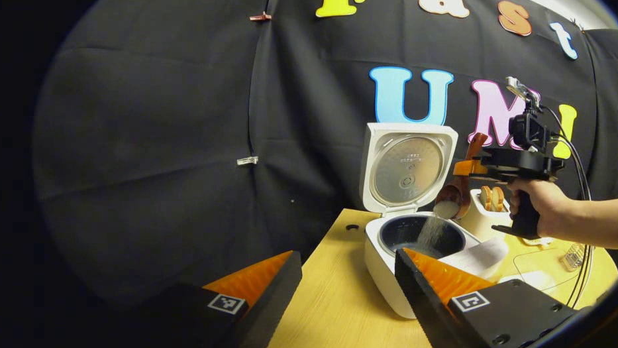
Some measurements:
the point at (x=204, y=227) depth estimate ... 727 mm
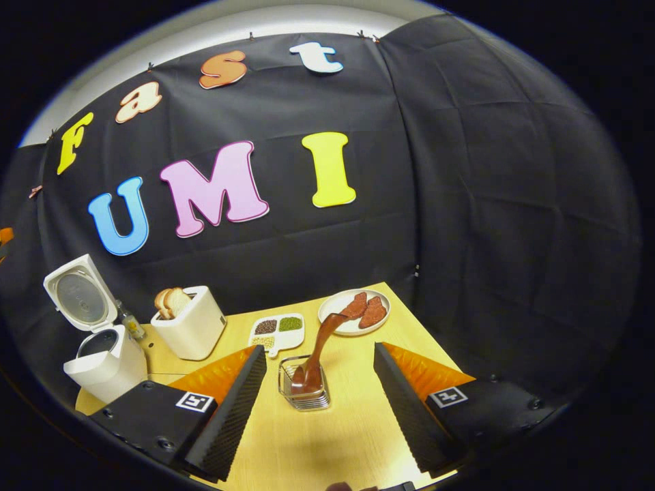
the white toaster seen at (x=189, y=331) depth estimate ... 425 mm
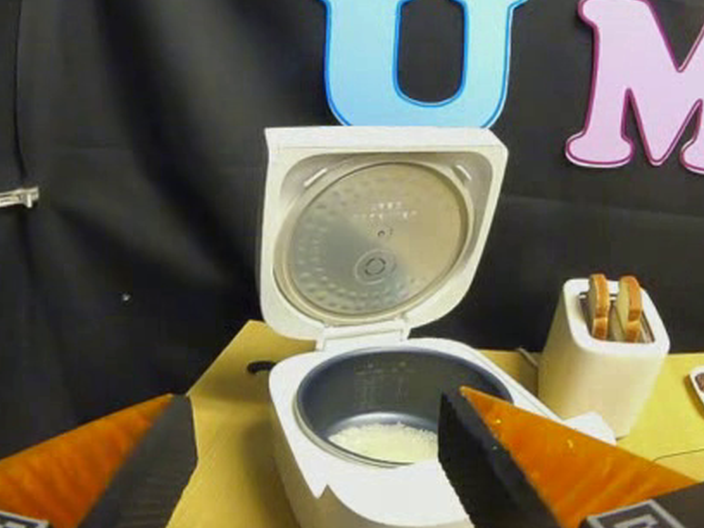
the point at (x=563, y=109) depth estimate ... 783 mm
